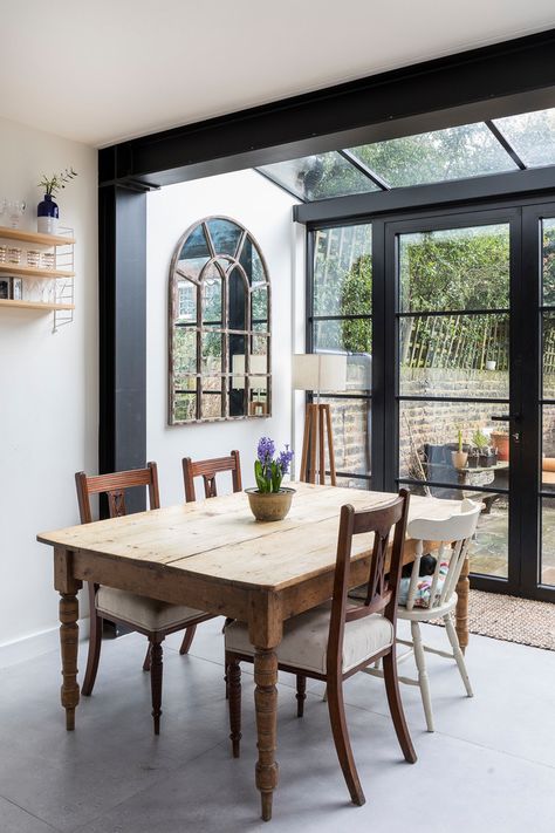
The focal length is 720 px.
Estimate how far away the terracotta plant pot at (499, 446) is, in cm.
442.2
